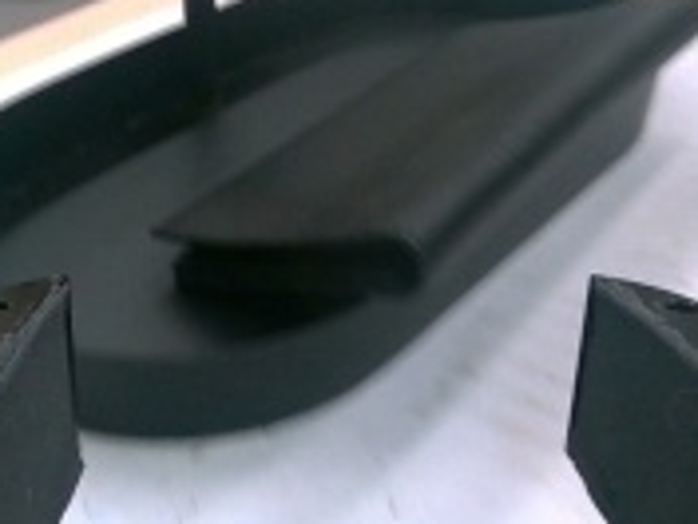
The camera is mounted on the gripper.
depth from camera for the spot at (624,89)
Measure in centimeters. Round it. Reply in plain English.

Looking through the camera, the spot at (624,89) is about 28cm away.

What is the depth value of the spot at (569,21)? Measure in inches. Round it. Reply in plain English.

From where the picture was taken, the spot at (569,21) is about 13in away.

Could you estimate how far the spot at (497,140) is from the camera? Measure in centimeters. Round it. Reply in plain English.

From the viewpoint of this photo, the spot at (497,140) is 23cm away.

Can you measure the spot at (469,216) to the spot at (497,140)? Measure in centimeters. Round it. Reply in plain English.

The segment joining the spot at (469,216) and the spot at (497,140) has a length of 3cm.

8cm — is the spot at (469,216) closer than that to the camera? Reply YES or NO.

NO.

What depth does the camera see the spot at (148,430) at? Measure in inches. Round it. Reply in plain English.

From the lens, the spot at (148,430) is about 8in away.

